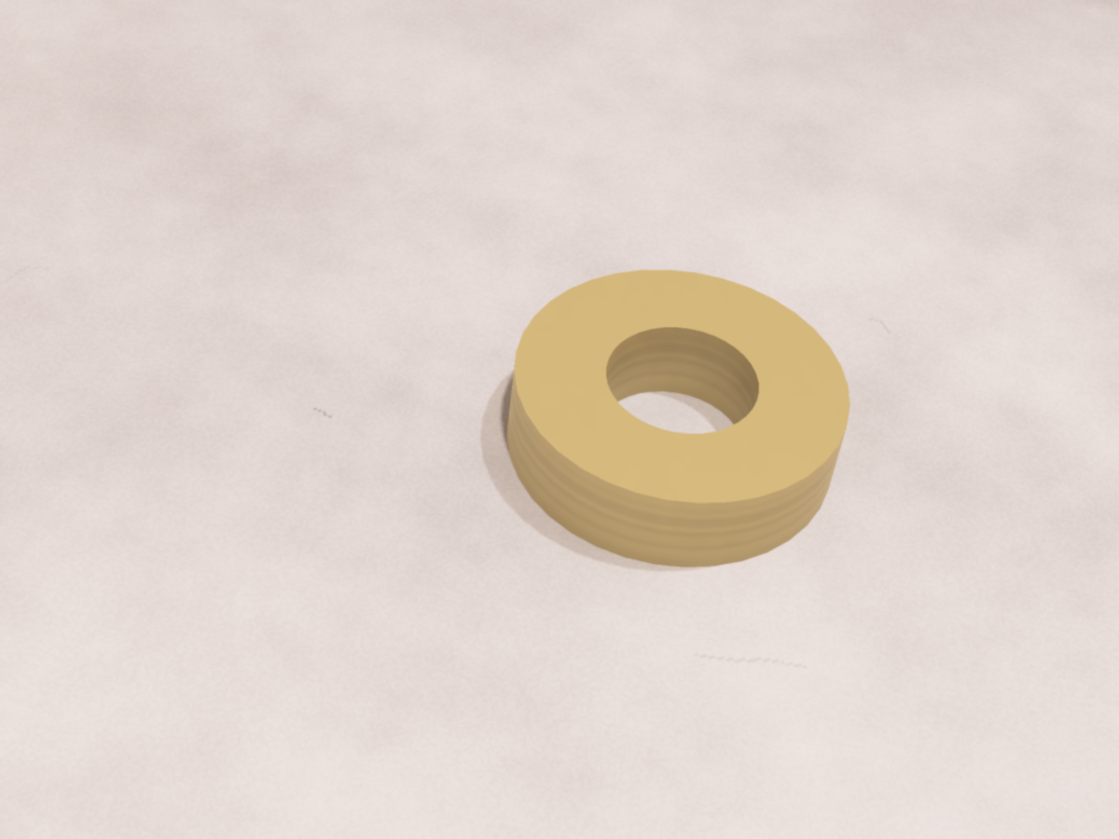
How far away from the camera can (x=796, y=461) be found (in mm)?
373

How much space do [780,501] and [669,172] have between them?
0.13 meters

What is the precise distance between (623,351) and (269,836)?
0.13 metres

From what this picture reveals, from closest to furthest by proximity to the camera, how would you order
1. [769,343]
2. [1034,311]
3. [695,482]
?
[695,482]
[769,343]
[1034,311]

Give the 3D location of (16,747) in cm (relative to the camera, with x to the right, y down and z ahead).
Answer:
(-9.6, 5.8, 33.0)

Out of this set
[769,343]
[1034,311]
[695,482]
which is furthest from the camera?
[1034,311]

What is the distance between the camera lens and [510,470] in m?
0.39

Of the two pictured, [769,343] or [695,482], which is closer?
[695,482]

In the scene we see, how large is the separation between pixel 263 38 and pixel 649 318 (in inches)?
6.17

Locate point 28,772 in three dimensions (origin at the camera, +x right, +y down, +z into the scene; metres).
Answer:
(-0.093, 0.062, 0.326)

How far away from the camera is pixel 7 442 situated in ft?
1.25

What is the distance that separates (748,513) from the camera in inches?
14.46

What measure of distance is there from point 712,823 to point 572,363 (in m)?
0.10

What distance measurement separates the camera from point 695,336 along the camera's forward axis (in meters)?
0.40

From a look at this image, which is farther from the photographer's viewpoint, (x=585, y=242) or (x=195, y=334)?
(x=585, y=242)

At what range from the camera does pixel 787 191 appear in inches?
18.43

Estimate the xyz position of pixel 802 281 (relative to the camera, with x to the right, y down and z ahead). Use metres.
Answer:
(0.058, -0.033, 0.443)

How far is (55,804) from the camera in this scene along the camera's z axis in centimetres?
32.2

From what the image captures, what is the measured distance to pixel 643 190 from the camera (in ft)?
1.52

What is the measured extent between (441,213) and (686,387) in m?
0.08

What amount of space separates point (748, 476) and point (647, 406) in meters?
0.04

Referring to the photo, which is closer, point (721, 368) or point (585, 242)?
point (721, 368)

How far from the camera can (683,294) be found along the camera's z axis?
0.41 meters
